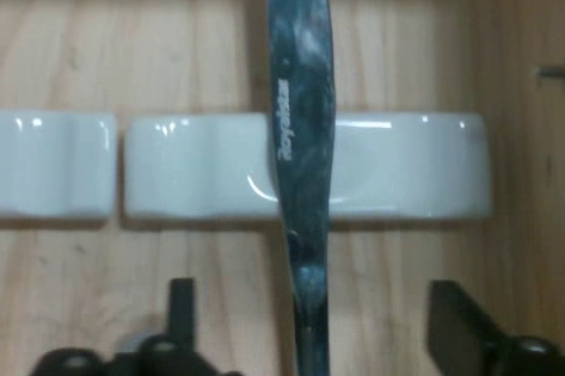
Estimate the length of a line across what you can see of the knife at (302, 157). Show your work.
True span ~ 1.8 cm
Edges: (272, 159), (333, 156)
Span in pixels = sqrt((333 - 272)**2 + (159 - 156)**2) = 61 px
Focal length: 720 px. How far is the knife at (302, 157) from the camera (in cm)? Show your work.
Distance from the camera = focal length * true span / span in pixels = 720 * 1.8 / 61 = 21.2 cm
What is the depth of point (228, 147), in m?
0.221
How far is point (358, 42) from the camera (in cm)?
23.7
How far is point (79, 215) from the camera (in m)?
0.219
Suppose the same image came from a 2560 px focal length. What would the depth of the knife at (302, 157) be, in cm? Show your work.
Distance from the camera = focal length * true span / span in pixels = 2560 * 1.8 / 61 = 75.5 cm
